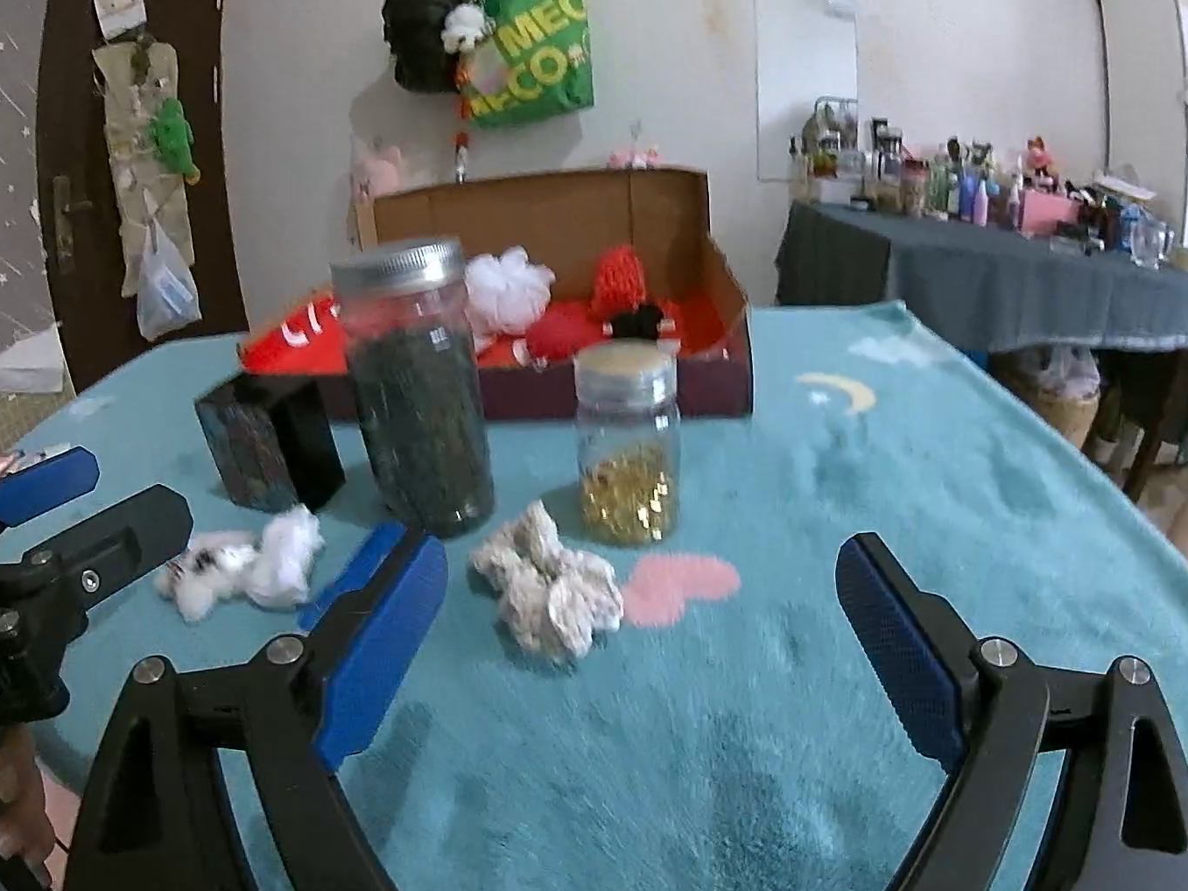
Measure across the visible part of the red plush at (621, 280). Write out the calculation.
Real size ≈ 5.0 cm
Opposite edges: (592, 291), (643, 272)
Size in the image = √((643 − 592)² + (291 − 272)²) = 54 px
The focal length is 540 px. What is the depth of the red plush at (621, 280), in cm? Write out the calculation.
Depth = focal length × real size ÷ size in the image = 540 × 5.0 ÷ 54 = 50.0 cm
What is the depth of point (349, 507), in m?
0.248
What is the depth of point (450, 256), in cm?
19.6
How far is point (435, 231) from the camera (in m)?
0.527
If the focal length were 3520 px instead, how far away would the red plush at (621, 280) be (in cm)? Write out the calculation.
Depth = focal length × real size ÷ size in the image = 3520 × 5.0 ÷ 54 = 325.9 cm
